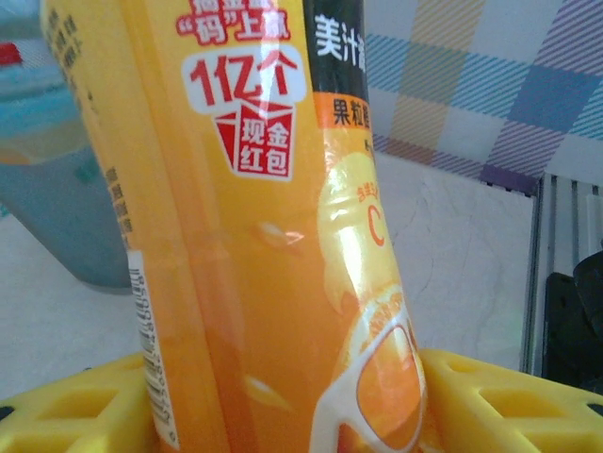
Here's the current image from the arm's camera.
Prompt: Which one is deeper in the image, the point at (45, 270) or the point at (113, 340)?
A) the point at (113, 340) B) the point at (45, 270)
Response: B)

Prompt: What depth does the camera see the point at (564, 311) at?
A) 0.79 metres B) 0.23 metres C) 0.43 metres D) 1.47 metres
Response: C)

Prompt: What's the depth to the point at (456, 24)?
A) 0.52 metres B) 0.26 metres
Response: A)

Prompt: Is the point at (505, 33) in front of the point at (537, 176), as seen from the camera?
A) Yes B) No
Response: A)

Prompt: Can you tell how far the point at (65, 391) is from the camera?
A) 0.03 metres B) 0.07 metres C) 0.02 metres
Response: B)

